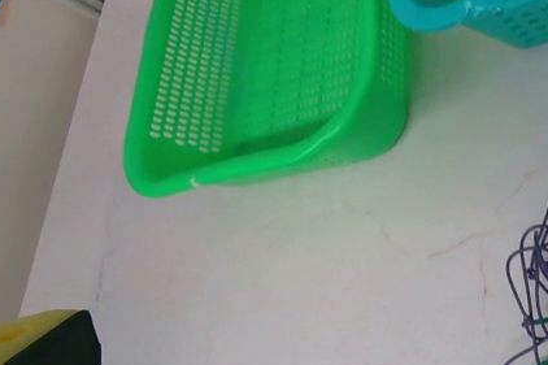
How far apart sideways are the gripper tips and the green basket at <264, 155>, and in what direction? Tell me briefly.
5.2cm to the left, more or less.
How far is the green basket at <264, 155> in front of your fingers, counting only the direction they point? Answer in a sentence.
I'd say 22.4cm.
